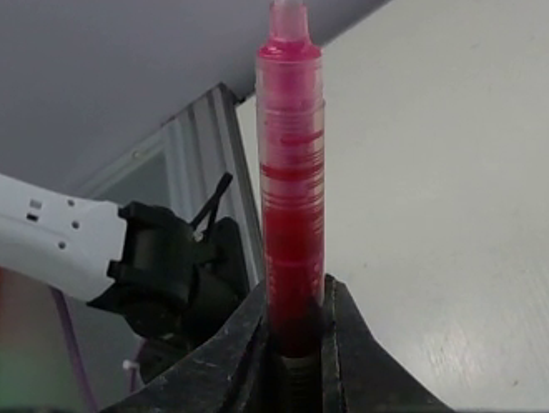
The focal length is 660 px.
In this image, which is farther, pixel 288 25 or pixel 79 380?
pixel 79 380

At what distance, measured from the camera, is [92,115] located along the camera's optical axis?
0.781 meters

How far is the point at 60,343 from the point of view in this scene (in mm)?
734

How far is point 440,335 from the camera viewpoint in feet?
1.552

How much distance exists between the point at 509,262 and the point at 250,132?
1.109ft

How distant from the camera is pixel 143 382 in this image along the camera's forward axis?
63.8 centimetres

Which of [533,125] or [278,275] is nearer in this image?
[278,275]

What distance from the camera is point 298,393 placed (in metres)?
0.083

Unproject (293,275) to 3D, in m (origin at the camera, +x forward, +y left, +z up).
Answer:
(0.106, -0.003, -0.011)

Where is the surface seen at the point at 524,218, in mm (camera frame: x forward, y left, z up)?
(473, -186, -9)

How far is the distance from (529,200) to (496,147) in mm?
59

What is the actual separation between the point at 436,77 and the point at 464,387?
0.928 feet

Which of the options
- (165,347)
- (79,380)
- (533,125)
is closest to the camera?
(533,125)

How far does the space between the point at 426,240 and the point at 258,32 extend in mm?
337

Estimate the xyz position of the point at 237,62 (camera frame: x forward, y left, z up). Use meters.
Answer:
(0.757, 0.042, 0.165)

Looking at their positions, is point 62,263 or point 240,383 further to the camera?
point 62,263

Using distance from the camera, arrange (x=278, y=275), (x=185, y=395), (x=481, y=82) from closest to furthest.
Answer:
(x=185, y=395), (x=278, y=275), (x=481, y=82)

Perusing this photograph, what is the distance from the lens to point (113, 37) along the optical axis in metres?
0.707

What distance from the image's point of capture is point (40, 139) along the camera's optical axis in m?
0.795

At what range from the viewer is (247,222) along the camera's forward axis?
64.9 cm

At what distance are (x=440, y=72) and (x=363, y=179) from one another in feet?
0.395

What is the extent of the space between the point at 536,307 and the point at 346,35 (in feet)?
1.211

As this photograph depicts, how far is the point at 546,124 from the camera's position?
49.8 centimetres
